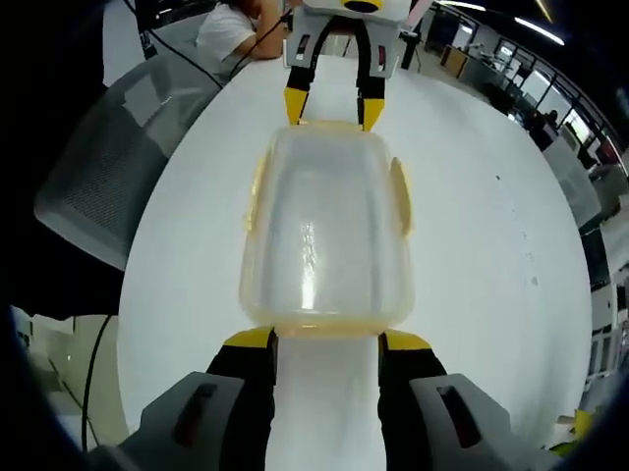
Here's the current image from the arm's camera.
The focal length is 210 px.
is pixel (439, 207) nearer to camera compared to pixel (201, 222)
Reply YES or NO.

NO

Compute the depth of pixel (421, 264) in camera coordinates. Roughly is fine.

21 cm

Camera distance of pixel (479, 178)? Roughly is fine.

28 cm

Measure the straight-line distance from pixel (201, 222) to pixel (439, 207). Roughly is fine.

30 cm

